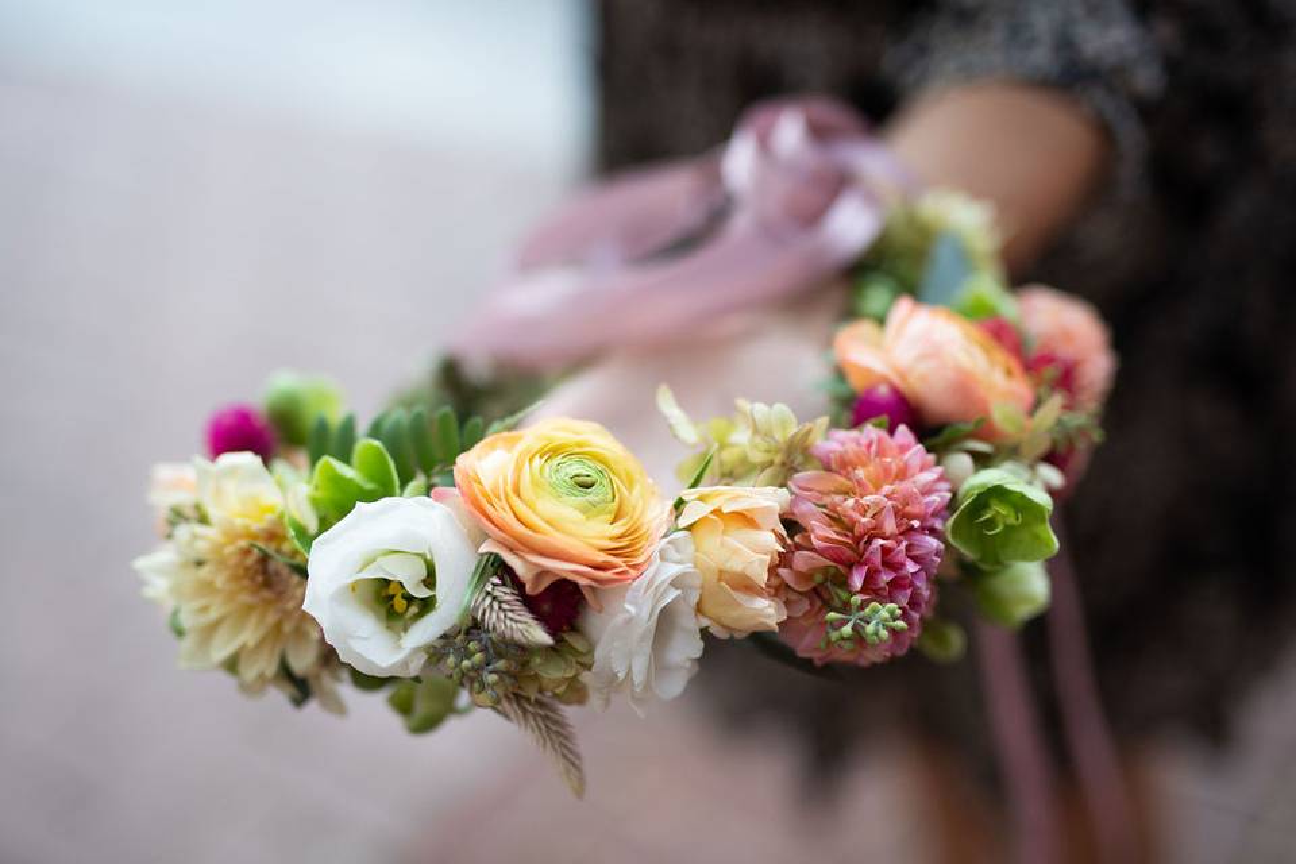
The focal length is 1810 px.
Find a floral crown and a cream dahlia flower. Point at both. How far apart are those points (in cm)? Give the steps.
Floral crown: at (628, 556), depth ≈ 39.0 cm
Cream dahlia flower: at (240, 585), depth ≈ 42.9 cm
Difference across the image ≈ 9.3 cm
Depth difference = 42.9 - 39.0 = 3.9 cm
Straight-line distance = √(difference across the image² + depth difference²) = √(9.3² + 3.9²) = 10.1 cm
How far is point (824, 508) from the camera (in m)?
0.411
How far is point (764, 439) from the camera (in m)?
0.417
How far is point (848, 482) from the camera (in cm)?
41.2
